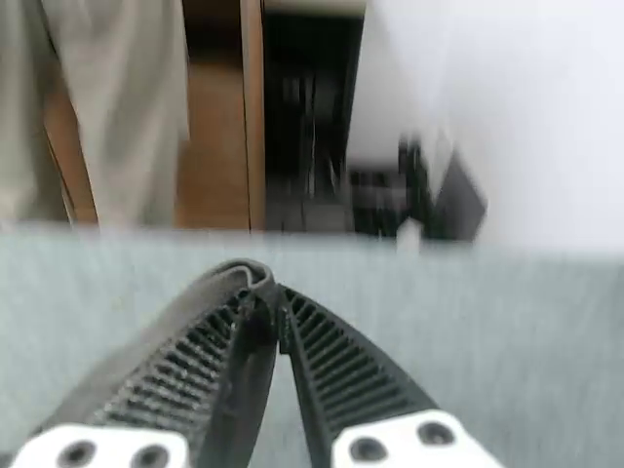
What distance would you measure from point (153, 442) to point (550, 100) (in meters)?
0.697

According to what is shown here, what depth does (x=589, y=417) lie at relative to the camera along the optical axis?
0.294 m

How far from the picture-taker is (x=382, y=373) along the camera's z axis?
95mm

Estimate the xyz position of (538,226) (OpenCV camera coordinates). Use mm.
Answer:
(339, -2, 649)

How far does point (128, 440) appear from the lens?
74 mm

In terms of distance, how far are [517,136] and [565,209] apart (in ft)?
0.531

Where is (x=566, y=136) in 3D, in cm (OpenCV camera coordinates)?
(34.7, -12.3, 59.3)

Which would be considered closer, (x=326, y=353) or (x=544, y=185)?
(x=326, y=353)

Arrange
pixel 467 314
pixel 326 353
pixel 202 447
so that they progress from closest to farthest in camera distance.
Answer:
pixel 202 447 → pixel 326 353 → pixel 467 314

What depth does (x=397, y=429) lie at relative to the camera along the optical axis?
0.078 meters

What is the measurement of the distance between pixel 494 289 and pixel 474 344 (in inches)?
2.43

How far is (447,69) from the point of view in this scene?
897 millimetres

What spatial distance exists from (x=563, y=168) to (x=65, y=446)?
66.6 centimetres

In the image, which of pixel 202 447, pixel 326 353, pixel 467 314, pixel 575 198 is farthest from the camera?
pixel 575 198

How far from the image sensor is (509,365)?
31.3 centimetres

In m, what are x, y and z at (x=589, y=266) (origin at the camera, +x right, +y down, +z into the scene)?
(0.246, 0.033, 0.386)

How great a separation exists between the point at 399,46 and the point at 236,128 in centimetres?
43.0

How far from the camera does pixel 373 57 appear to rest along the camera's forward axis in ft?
3.352

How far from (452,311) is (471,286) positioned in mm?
34

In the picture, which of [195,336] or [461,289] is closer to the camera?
[195,336]

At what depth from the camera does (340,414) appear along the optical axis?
8.5cm

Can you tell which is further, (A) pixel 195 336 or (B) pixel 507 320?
(B) pixel 507 320

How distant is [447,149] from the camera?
0.928 metres
